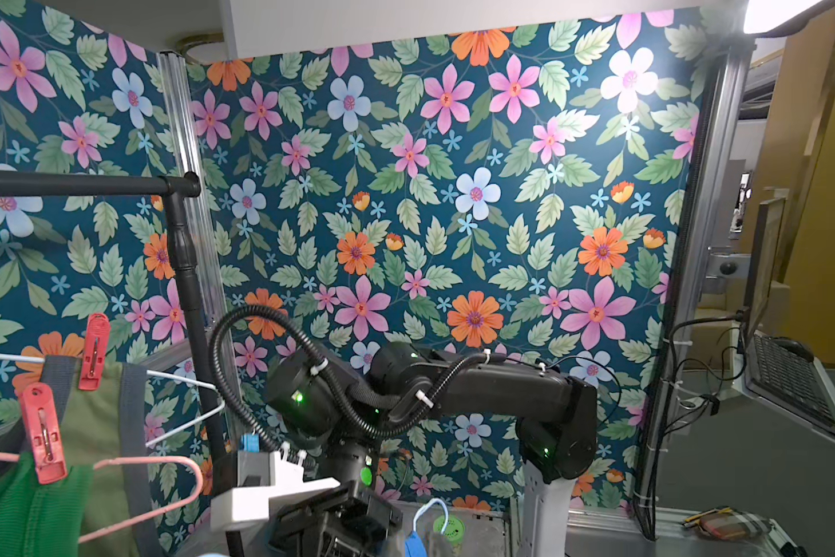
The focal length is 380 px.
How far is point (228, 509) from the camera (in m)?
0.265
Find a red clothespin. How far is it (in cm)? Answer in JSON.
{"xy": [44, 434], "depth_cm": 23.1}
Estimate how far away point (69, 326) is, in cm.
62.5
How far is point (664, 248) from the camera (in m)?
0.726
